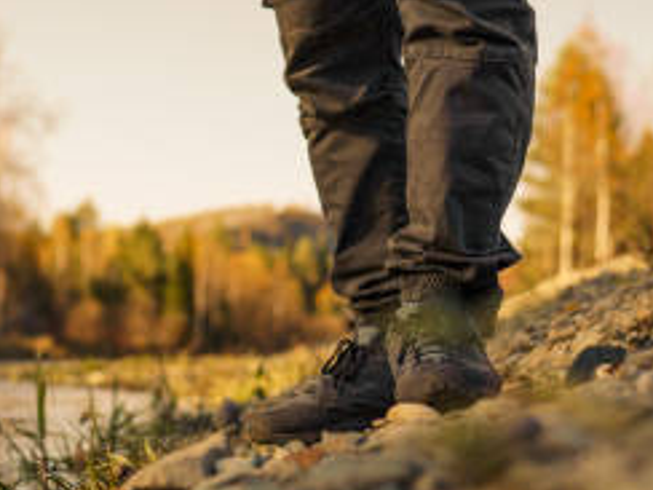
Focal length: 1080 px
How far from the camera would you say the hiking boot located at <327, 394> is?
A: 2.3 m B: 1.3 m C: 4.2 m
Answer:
B: 1.3 m
